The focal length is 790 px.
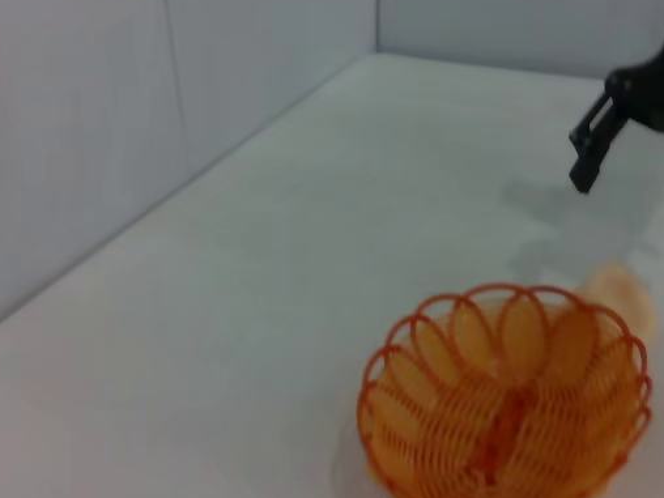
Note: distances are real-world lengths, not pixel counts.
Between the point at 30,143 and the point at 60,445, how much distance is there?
0.20 meters

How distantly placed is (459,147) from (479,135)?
0.110 feet

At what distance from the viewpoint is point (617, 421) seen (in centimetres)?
39.3

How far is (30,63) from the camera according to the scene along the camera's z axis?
1.642ft

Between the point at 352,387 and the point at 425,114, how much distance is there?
40.0cm

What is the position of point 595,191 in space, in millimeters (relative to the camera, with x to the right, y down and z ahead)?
(214, -47, 648)

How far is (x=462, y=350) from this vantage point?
44.2 centimetres

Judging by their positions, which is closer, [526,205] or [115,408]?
[115,408]

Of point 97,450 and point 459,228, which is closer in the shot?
point 97,450

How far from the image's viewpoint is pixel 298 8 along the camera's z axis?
0.79 meters

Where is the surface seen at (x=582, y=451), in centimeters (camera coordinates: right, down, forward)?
(12.4, 10.1, 39.1)

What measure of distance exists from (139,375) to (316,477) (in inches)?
5.17

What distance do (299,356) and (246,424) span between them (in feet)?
0.20

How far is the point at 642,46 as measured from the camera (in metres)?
0.85

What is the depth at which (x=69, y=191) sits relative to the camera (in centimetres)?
55.2

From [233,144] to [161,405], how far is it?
1.076 ft

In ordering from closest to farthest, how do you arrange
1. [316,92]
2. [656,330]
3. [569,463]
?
[569,463], [656,330], [316,92]

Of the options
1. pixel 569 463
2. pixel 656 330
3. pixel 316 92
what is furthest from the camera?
pixel 316 92

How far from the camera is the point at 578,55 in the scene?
2.917 feet

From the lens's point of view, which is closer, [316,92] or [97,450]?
[97,450]

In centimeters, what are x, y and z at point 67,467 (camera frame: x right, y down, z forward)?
(-13.5, 11.2, 40.9)

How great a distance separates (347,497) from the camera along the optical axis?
0.39 metres

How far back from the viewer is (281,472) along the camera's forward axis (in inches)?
15.89
